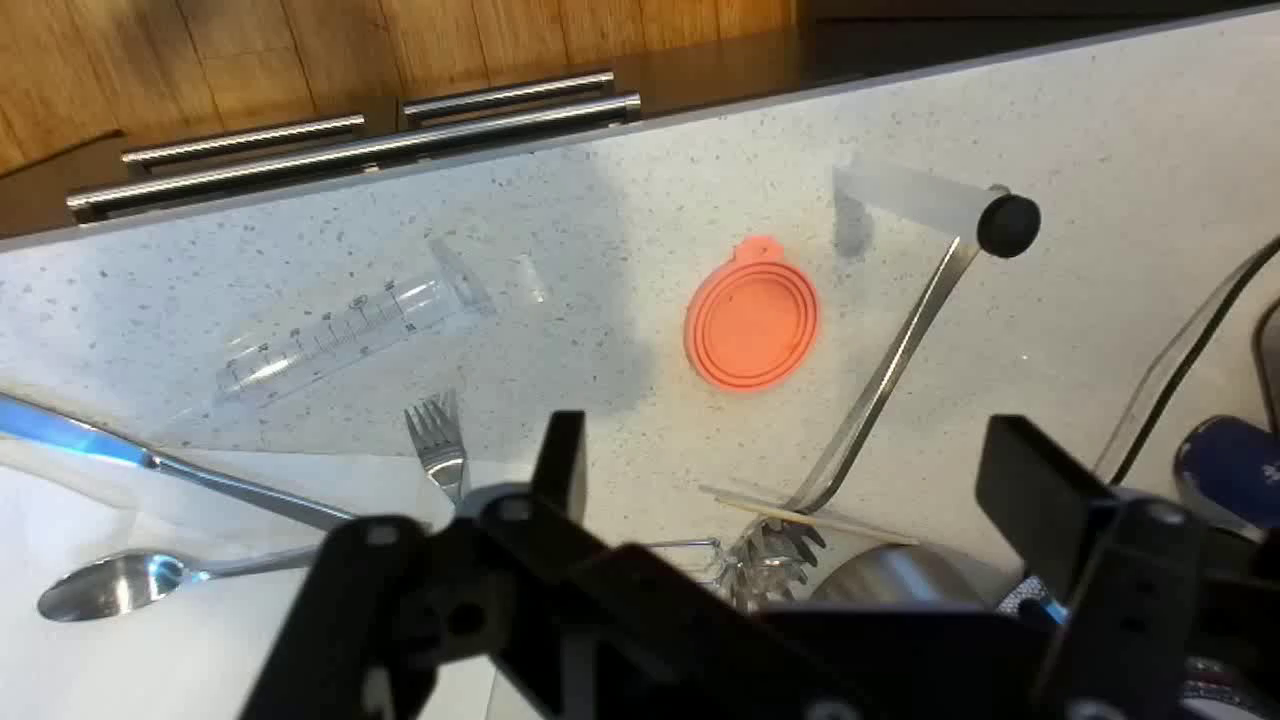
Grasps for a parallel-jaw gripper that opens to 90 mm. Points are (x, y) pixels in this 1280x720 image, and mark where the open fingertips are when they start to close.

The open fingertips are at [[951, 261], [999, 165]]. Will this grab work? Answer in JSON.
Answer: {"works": true}

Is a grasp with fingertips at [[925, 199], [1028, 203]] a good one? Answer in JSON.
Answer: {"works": true}

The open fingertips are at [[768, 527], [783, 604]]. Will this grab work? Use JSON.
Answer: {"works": true}

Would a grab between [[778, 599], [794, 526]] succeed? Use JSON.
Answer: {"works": true}

